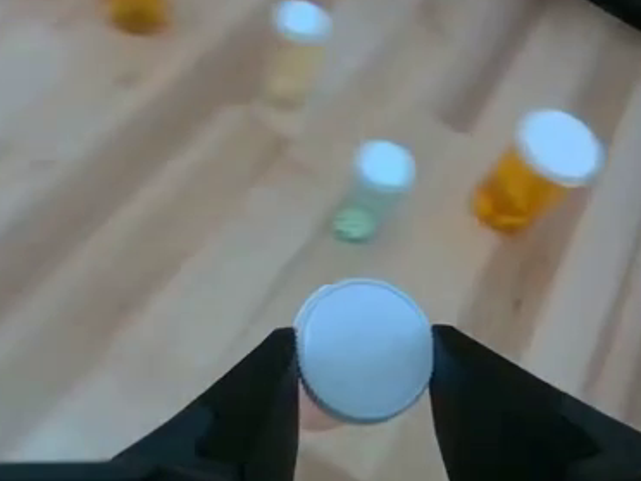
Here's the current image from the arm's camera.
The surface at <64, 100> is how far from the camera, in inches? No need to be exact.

~13 in.

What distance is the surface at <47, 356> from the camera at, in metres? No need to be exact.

~0.25 m.

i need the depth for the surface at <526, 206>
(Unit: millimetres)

~318 mm.

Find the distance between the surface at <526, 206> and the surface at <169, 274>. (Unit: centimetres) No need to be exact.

~20 cm.

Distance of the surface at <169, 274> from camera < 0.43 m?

Yes.

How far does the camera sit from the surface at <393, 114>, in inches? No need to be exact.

~15 in.

